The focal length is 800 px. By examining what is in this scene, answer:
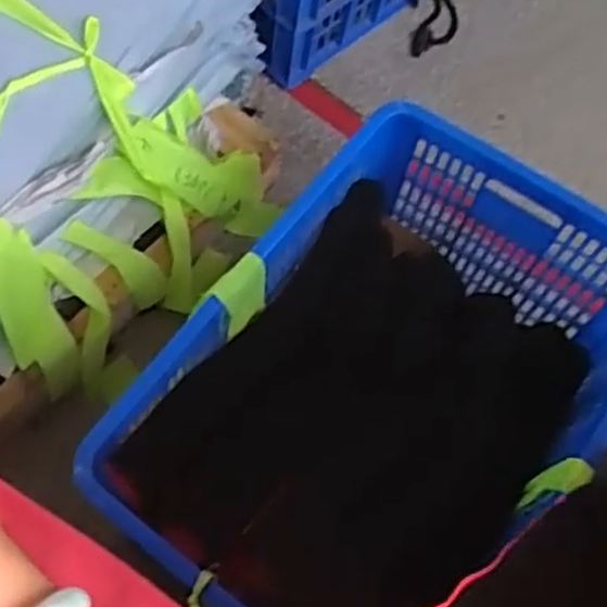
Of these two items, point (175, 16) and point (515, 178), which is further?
point (175, 16)

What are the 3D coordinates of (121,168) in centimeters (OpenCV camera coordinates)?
(-23.4, -17.2, 100.0)

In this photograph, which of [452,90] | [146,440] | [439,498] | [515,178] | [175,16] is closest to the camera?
[439,498]

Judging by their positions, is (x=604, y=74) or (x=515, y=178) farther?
(x=604, y=74)

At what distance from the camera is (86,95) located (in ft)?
3.163

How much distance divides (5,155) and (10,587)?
0.731 meters

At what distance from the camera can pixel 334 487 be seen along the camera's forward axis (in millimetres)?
754

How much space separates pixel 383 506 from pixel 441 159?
453 mm

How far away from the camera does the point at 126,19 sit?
1.066 meters

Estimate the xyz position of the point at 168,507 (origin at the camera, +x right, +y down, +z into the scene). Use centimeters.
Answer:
(-13.3, 19.8, 77.4)

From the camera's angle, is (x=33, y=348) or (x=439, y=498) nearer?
(x=439, y=498)

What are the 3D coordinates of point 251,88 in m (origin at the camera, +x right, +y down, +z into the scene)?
(-0.088, -0.354, 1.299)

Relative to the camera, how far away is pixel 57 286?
1.027 metres

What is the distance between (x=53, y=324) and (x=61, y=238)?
110mm

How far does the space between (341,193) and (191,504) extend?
42.9 cm

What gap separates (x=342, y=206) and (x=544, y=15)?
0.722 metres

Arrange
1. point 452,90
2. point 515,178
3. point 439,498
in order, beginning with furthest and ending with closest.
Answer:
point 452,90 → point 515,178 → point 439,498

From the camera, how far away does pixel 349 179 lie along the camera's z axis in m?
0.990

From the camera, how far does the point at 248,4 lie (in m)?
1.100

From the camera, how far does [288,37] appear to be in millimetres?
1238

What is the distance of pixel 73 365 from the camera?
1.041m

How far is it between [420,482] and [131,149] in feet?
1.805

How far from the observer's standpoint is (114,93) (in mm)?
973
